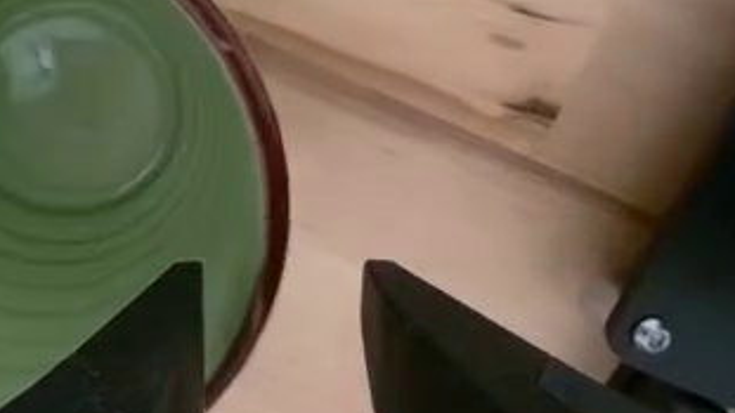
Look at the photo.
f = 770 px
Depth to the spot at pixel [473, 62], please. 20.7 centimetres
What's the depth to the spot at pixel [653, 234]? 21.2 centimetres
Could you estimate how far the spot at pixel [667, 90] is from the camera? 22.0 centimetres
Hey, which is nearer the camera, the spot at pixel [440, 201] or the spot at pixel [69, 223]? the spot at pixel [69, 223]
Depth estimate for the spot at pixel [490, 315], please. 22.8 centimetres
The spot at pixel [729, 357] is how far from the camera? 21.9 centimetres
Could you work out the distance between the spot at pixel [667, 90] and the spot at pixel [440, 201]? 6.6 centimetres
